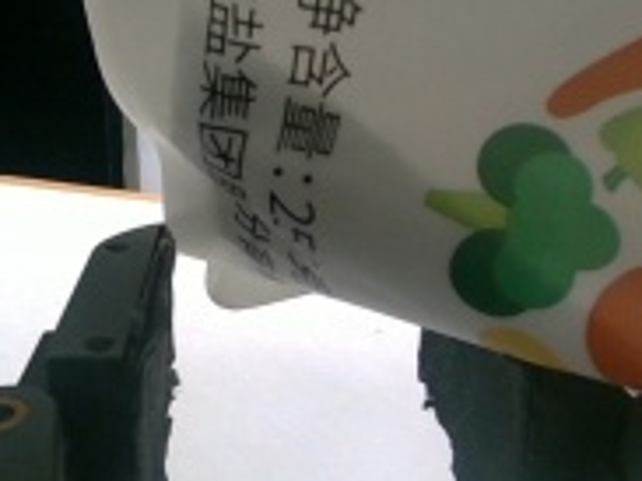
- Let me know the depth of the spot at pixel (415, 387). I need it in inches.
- About 12.9 inches
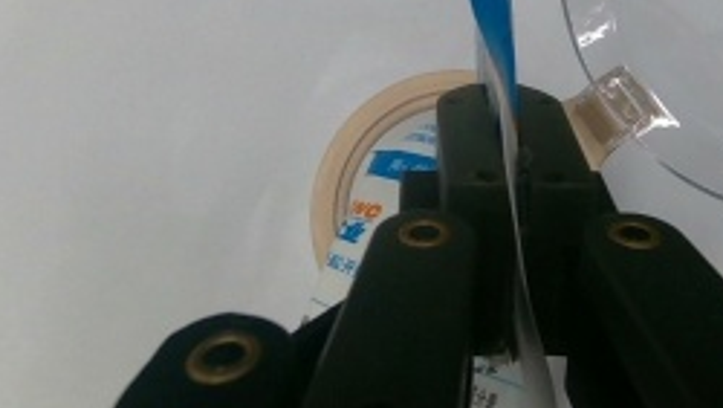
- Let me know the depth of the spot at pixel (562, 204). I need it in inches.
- About 3.4 inches
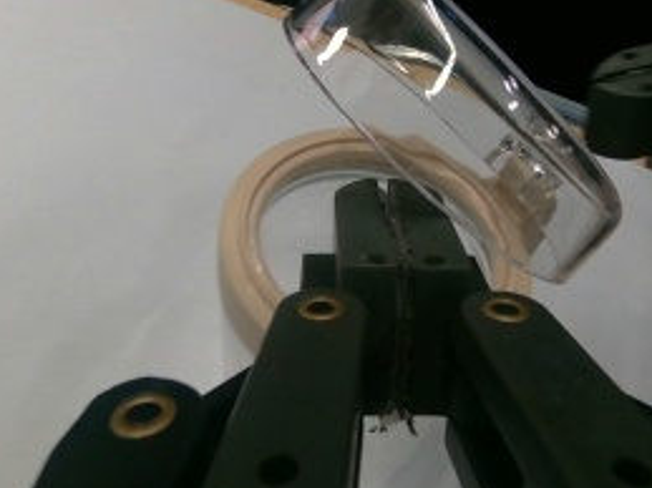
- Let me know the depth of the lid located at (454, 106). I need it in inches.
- About 3.7 inches
